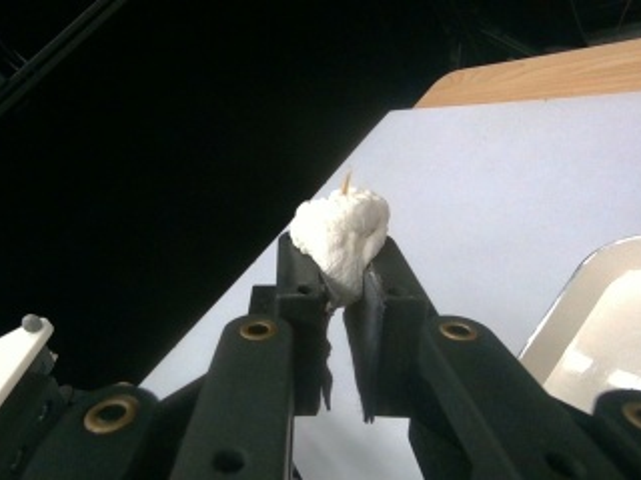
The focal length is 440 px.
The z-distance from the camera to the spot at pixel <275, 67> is 1.055 metres.
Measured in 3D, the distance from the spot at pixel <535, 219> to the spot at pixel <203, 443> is 0.295 metres.
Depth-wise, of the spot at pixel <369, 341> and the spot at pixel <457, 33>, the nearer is the spot at pixel <369, 341>.
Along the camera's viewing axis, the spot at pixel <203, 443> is 0.048 metres out.
